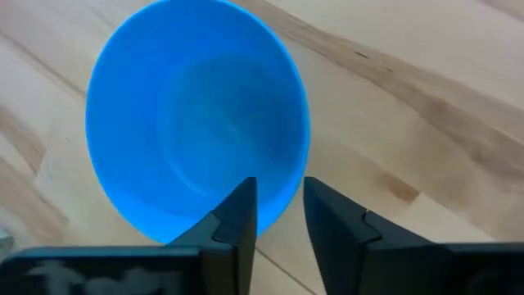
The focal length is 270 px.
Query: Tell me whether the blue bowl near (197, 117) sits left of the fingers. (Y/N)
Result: Y
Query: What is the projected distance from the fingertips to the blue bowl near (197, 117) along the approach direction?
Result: 6.8 cm or so.
